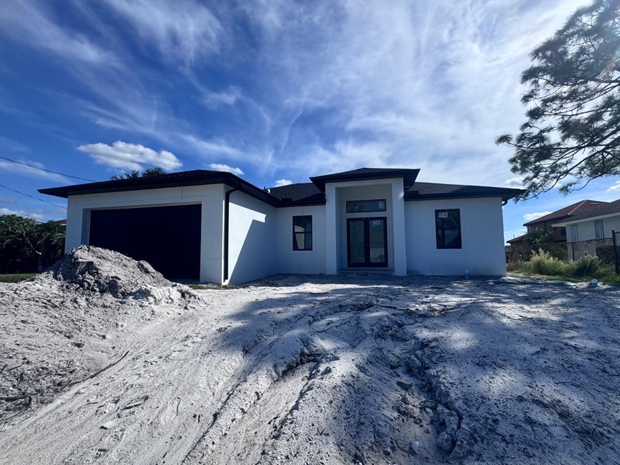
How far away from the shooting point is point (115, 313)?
4024 millimetres

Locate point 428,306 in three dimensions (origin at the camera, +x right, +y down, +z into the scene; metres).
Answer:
(1.84, 1.16, 4.78)

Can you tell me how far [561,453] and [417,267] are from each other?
9808mm

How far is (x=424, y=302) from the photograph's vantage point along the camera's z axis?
509 centimetres

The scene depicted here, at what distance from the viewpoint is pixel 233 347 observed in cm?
335

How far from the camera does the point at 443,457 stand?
1899mm

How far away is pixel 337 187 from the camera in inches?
454

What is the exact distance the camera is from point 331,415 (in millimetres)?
2190

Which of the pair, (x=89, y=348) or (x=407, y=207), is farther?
(x=407, y=207)

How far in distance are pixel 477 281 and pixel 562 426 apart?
312 inches

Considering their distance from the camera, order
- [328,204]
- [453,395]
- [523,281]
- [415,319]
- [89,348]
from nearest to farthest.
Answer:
[453,395]
[89,348]
[415,319]
[523,281]
[328,204]

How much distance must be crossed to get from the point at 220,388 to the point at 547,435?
2.42 meters

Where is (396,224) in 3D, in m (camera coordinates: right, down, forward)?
(3.02, -0.29, 10.76)

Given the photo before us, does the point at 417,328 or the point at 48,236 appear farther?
the point at 48,236

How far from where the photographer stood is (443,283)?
27.3 feet

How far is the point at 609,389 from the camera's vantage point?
237cm

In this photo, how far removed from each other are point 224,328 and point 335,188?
8303mm

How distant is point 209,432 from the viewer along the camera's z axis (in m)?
2.16

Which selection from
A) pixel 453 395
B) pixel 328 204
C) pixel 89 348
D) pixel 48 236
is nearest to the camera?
pixel 453 395

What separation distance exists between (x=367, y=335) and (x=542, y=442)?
1.83 metres

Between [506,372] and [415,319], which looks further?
[415,319]

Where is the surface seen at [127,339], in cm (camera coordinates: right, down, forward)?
(-216, 127, 363)

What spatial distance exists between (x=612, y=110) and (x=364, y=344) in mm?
10867
